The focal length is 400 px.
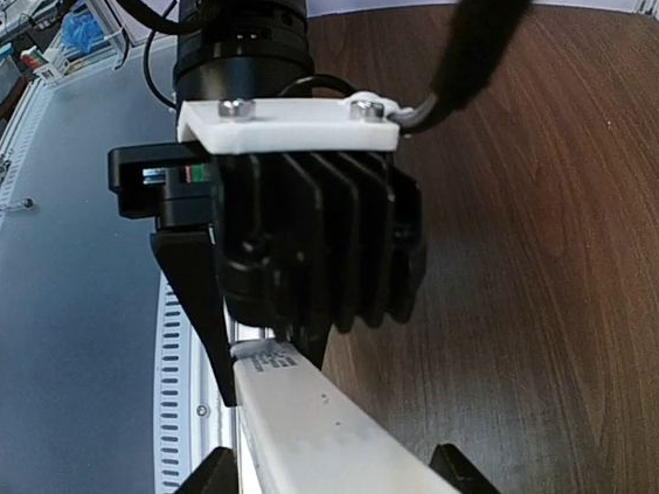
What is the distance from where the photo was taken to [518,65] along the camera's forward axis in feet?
1.48

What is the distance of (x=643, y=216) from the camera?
0.34 m

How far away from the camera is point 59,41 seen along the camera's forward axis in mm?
625

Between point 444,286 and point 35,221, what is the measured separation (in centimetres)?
53.6

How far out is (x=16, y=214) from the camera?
47.0cm

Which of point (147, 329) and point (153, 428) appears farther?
point (147, 329)

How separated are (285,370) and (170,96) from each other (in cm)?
50.6

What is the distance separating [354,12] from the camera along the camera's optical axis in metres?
0.54

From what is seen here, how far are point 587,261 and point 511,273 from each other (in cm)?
8.5

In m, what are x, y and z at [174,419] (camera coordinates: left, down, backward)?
(0.142, 0.158, -0.321)

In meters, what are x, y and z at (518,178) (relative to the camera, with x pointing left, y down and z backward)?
(-0.197, -0.073, -0.379)

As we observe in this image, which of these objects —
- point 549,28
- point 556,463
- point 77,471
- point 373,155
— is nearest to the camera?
point 373,155

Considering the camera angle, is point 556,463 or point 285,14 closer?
point 285,14

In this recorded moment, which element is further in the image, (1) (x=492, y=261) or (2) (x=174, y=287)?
(1) (x=492, y=261)

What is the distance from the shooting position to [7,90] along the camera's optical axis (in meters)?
1.23

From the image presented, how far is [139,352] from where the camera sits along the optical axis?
0.35 meters

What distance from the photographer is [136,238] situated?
1.352ft

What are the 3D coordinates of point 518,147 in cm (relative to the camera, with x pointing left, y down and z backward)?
(-20.7, -11.0, -39.4)

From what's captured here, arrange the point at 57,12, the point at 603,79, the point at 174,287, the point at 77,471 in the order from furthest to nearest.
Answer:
1. the point at 57,12
2. the point at 603,79
3. the point at 77,471
4. the point at 174,287

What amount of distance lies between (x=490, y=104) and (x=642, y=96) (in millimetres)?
251

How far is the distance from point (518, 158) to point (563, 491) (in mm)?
331

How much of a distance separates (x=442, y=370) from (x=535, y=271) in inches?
5.07

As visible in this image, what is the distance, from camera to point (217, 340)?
133mm
